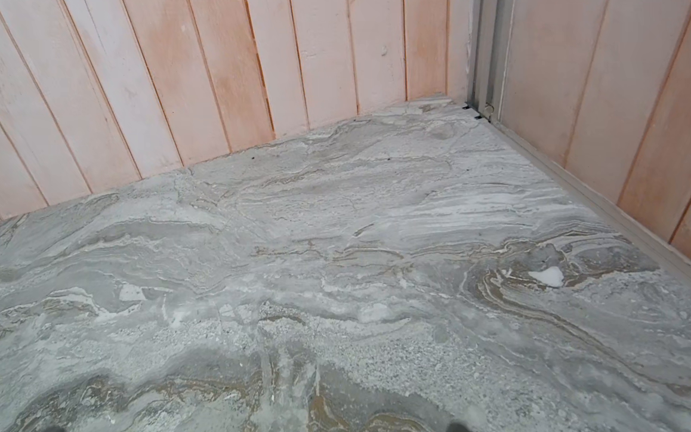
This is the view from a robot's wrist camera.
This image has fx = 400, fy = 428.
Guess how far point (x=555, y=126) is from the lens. approx. 50.8 centimetres
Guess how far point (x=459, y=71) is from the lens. approx. 58.6 centimetres
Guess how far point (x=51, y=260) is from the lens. approx. 41.1 centimetres
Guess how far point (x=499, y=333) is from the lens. approx. 30.9 centimetres
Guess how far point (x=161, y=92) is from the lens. approx. 48.3 centimetres
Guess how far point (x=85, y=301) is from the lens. approx. 36.0 centimetres
